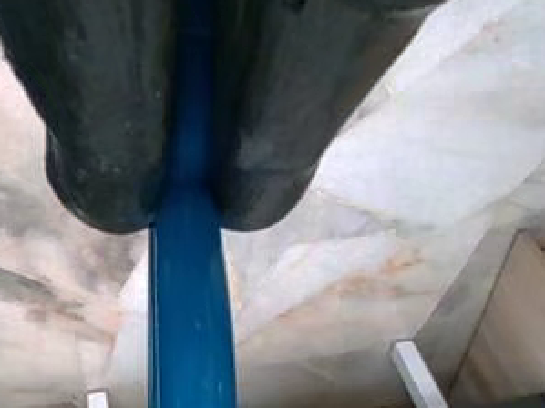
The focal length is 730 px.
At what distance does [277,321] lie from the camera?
127.3 centimetres

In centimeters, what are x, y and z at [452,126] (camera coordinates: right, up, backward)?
(24.9, 10.6, -108.7)

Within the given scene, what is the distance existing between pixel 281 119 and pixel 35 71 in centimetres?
2.4

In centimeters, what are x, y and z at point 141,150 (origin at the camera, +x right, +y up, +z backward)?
(-1.4, 0.6, -7.7)

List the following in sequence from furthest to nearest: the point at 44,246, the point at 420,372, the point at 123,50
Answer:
the point at 420,372, the point at 44,246, the point at 123,50

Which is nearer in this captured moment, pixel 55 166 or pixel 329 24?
pixel 329 24

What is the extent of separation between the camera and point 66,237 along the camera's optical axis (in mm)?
1029

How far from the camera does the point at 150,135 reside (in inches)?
2.97

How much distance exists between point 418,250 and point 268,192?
3.874ft

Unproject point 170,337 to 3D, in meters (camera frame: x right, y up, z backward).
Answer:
(-0.012, -0.015, -0.082)

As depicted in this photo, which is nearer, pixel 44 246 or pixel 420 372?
pixel 44 246

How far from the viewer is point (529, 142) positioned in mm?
1141

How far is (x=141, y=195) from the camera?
86 mm

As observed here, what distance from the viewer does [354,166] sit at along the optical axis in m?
1.090

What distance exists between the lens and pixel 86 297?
3.665 ft

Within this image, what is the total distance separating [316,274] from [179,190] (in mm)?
1139

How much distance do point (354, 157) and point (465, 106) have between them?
0.531ft

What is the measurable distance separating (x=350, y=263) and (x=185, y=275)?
1152 mm

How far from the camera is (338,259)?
1.210 m

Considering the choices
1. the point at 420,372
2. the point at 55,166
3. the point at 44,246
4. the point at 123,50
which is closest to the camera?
the point at 123,50

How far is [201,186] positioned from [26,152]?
35.10 inches

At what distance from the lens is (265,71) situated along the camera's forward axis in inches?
2.64
